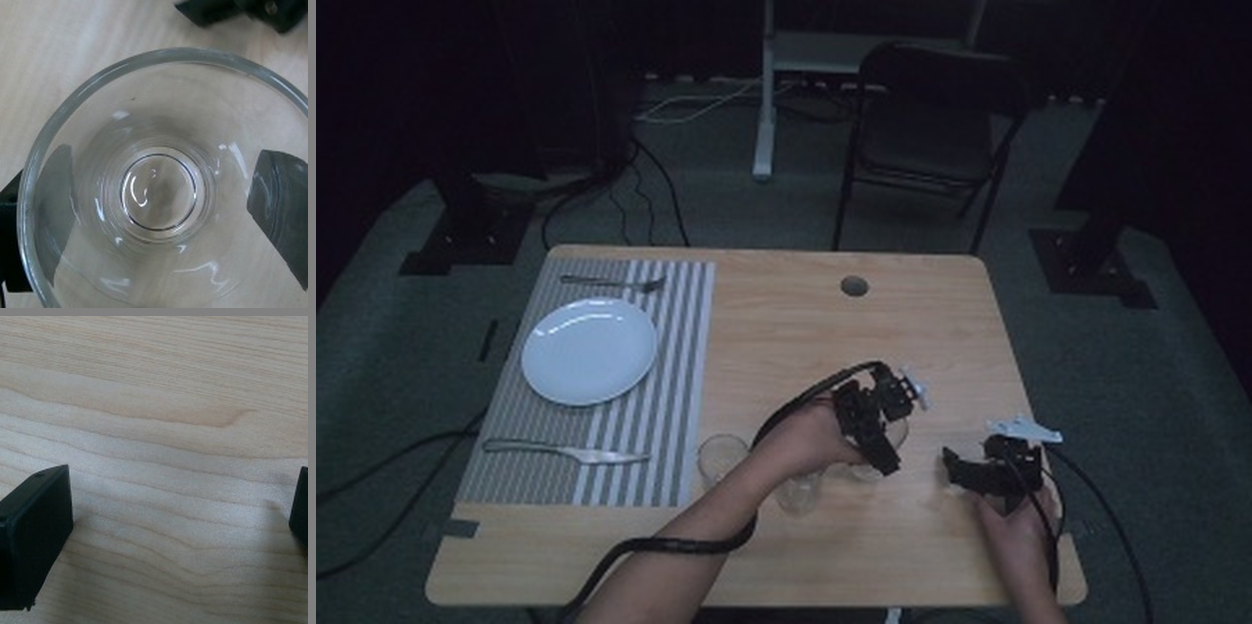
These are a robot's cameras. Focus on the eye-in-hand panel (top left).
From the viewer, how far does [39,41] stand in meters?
0.211

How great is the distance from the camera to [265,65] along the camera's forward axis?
0.684 ft

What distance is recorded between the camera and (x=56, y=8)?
213 millimetres

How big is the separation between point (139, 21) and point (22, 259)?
7.30 inches

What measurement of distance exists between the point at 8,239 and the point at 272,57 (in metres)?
0.199

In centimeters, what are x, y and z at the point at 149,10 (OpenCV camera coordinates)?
(-0.4, -10.2, 21.3)

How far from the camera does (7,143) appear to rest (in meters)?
0.203

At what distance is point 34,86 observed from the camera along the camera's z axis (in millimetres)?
207

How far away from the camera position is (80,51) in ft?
0.688

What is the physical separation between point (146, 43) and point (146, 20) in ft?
0.058

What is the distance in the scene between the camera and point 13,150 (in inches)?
7.95

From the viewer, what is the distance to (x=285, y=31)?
16.2cm

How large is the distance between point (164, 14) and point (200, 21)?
3.3cm

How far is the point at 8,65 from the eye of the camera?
0.684 feet

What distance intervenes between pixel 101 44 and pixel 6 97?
0.253 feet

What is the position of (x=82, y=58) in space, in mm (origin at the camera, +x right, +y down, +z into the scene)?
(-50, -67, 209)

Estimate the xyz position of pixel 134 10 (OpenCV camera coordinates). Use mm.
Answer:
(-14, -102, 213)

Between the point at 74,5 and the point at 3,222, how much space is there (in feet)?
0.618
